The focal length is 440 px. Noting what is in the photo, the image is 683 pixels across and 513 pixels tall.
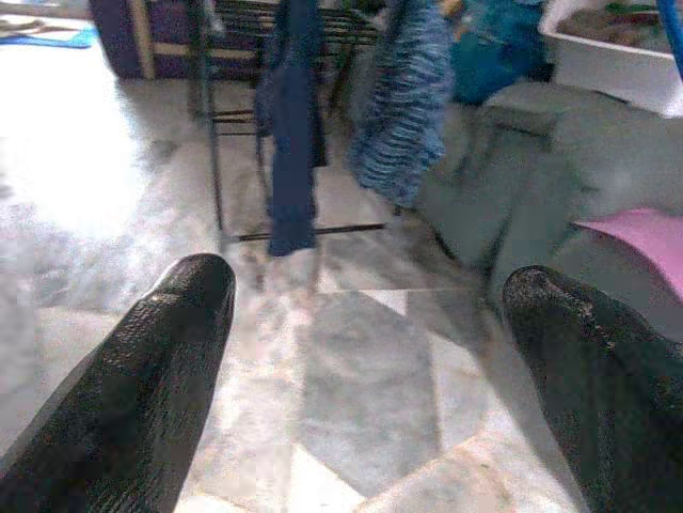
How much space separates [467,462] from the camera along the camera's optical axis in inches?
34.37

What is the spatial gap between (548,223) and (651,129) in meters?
0.269

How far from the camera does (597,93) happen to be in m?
1.014

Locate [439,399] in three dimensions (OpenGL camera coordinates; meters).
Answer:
(0.209, -0.319, -0.966)

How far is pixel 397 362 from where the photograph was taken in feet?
3.344

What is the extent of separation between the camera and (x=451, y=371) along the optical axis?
1030 mm

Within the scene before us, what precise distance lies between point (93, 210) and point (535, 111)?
1.192 metres

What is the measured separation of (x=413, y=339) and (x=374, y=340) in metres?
0.103

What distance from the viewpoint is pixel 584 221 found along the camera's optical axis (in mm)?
850

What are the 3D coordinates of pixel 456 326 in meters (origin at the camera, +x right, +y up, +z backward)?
(0.290, -0.185, -1.138)

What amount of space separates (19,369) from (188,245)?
1.567 ft

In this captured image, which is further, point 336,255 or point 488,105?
point 336,255

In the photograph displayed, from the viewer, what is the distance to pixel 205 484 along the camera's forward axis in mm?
761

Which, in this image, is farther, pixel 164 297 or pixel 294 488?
pixel 294 488

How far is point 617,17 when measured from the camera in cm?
98.7

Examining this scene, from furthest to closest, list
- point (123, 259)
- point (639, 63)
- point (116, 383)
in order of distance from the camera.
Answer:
point (123, 259), point (639, 63), point (116, 383)

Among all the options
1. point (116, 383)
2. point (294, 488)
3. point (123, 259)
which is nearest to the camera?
point (116, 383)

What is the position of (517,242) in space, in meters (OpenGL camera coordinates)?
(0.414, 0.032, -1.047)

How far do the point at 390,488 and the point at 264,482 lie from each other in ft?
0.765

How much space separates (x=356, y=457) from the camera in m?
0.841

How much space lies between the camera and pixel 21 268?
1036 mm

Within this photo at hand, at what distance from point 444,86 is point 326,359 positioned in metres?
0.630
